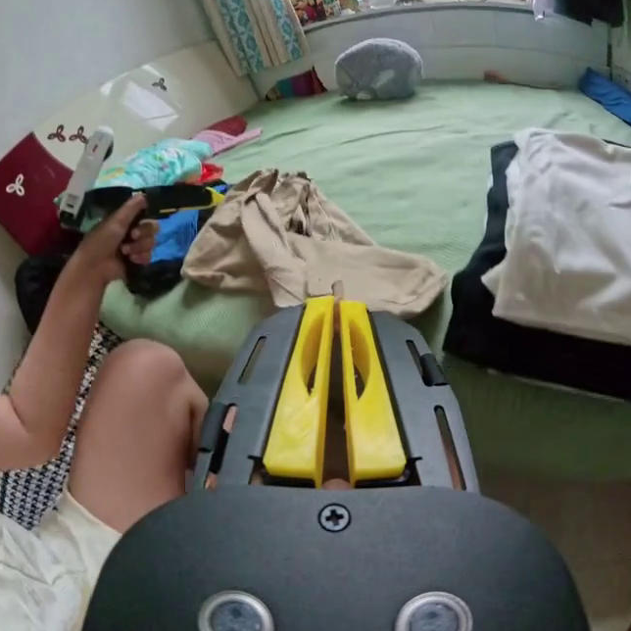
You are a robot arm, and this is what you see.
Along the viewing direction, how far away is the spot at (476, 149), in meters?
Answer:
about 0.504 meters
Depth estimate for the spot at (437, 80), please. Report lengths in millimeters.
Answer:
about 1061 millimeters
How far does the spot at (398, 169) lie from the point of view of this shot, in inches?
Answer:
about 21.3 inches
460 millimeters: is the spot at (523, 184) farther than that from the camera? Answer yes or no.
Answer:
no
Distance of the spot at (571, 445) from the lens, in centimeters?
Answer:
about 19.8 centimeters
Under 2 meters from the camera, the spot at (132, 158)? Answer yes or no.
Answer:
yes
